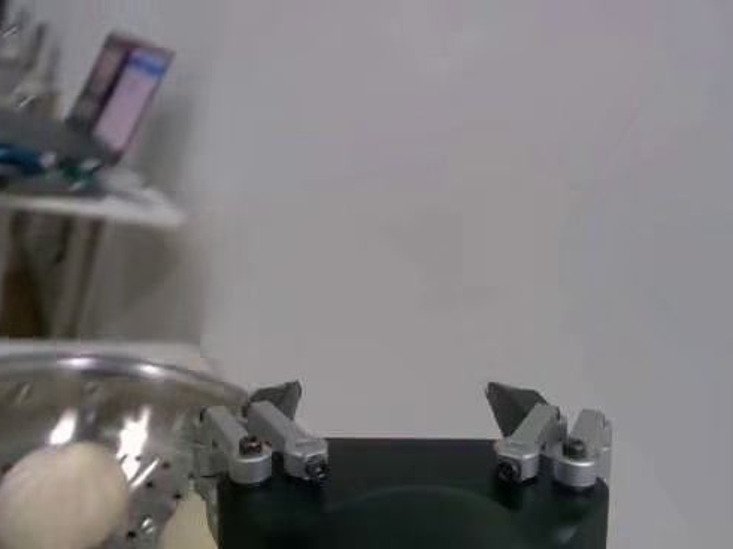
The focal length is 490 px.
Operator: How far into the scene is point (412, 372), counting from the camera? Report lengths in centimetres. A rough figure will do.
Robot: 52 cm
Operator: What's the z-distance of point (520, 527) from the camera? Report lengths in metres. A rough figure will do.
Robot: 0.12 m
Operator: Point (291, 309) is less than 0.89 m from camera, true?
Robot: yes
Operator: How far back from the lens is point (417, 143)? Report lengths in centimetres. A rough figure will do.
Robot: 55 cm
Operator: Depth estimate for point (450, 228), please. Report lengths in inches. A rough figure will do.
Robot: 20 in
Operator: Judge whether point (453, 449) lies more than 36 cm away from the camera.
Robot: no
